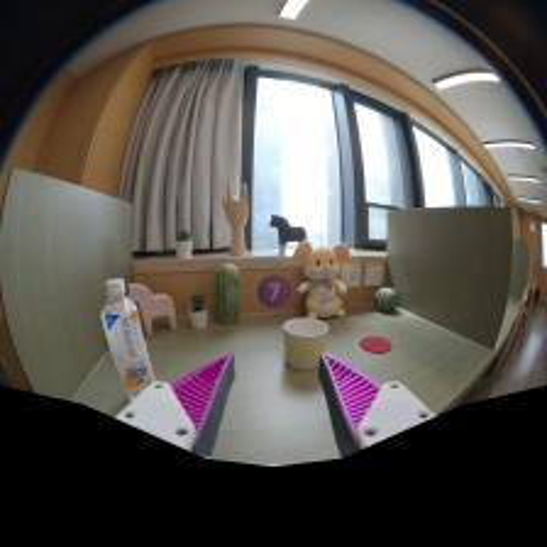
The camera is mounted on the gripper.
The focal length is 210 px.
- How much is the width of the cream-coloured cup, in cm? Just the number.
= 7.8
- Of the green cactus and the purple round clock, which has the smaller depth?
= green cactus
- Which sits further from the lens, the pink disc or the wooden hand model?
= wooden hand model
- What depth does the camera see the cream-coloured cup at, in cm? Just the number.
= 39.4
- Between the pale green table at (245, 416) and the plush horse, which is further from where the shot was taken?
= plush horse
